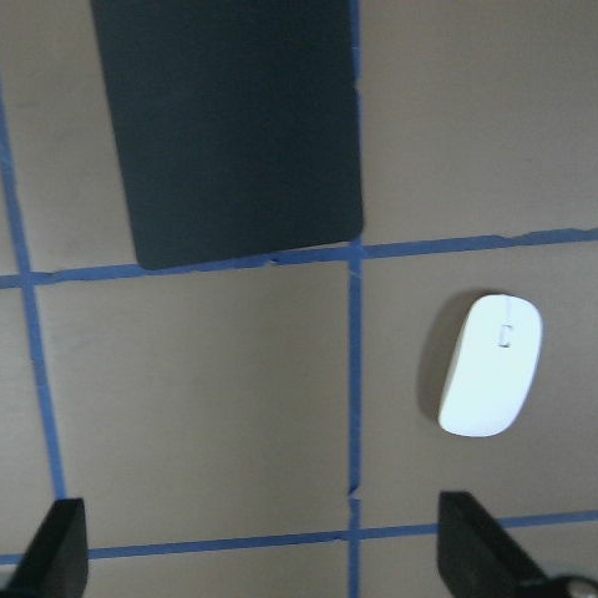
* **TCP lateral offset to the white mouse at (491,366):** 18.6 centimetres to the right
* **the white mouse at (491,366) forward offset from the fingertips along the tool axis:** 25.6 centimetres
